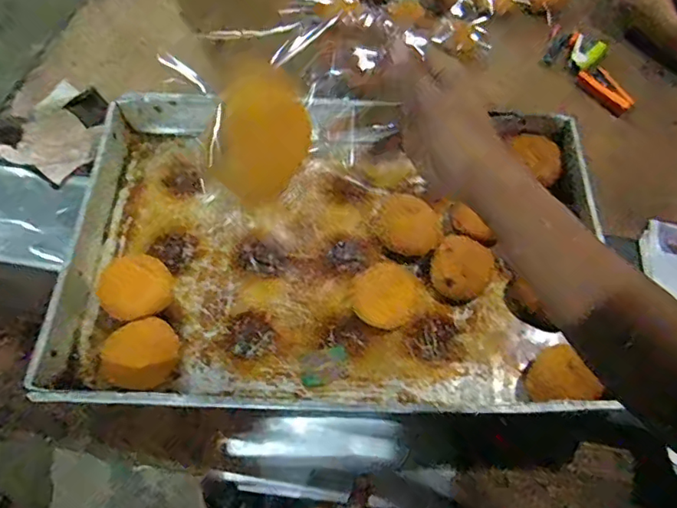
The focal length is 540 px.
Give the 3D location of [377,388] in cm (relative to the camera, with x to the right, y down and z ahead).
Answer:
(4.3, 14.7, 58.5)

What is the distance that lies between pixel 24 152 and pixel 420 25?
25.57 inches

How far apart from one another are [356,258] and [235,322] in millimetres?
164

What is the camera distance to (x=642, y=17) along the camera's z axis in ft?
2.968

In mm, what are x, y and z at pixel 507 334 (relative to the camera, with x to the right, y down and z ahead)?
(196, 94, 617)

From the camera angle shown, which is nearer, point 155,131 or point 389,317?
point 389,317

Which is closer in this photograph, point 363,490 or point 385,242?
point 363,490

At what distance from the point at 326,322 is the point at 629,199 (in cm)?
56.5

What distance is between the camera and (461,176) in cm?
35.8

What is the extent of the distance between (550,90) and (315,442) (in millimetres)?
673

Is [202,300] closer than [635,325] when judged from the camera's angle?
No

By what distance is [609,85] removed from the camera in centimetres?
85.1

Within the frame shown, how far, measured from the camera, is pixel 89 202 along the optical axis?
651 millimetres

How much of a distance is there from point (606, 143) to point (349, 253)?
48.9 centimetres

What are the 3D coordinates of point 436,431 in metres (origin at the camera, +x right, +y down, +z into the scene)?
(0.111, 0.201, 0.602)

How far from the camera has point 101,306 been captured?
2.038 ft

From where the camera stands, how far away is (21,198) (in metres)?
0.687

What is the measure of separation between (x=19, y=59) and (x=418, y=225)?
1.852m

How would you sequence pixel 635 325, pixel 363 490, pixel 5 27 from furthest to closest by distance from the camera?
1. pixel 5 27
2. pixel 363 490
3. pixel 635 325

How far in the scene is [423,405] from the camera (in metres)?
0.575

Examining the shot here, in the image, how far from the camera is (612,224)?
69.6 centimetres

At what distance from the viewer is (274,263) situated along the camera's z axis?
668mm

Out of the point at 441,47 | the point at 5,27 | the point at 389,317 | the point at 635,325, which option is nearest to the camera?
the point at 635,325
